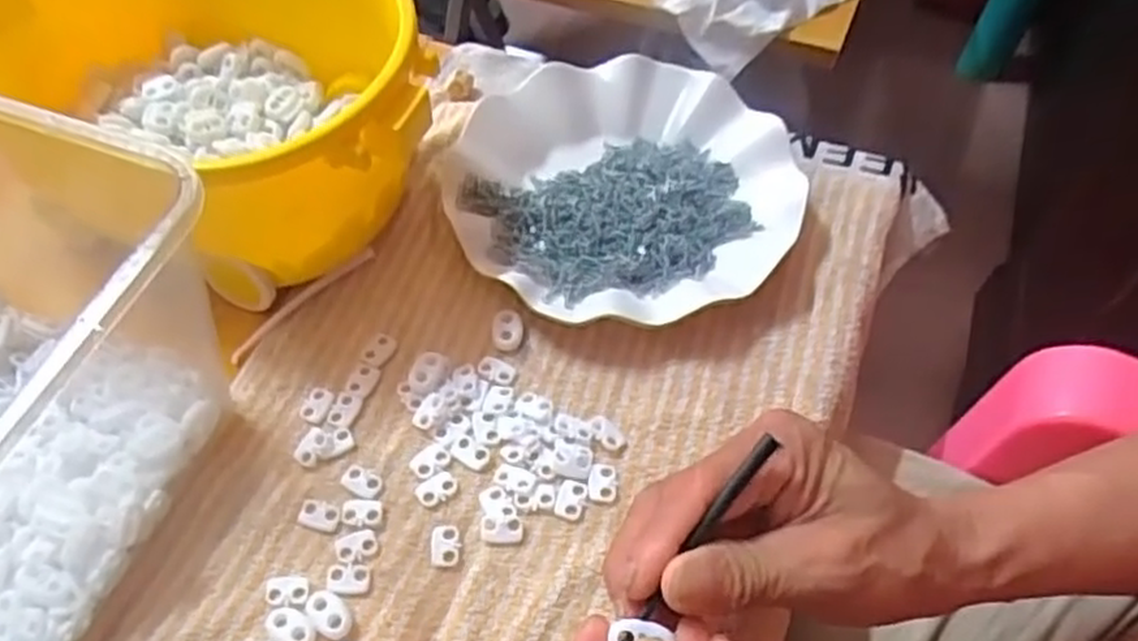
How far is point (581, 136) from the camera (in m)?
0.448
